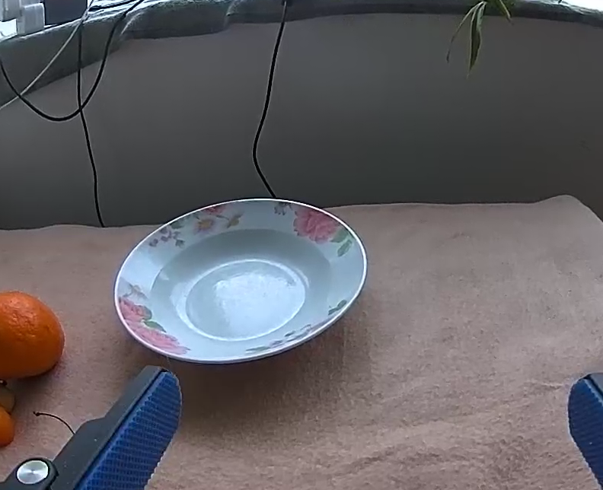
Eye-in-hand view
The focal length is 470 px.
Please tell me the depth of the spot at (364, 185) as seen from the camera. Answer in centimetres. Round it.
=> Maybe 58 centimetres.
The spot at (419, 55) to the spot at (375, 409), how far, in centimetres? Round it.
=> 41 centimetres
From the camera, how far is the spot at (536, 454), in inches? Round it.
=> Its depth is about 8 inches.
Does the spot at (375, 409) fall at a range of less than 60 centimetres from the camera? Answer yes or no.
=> Yes
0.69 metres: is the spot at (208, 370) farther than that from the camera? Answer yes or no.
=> No
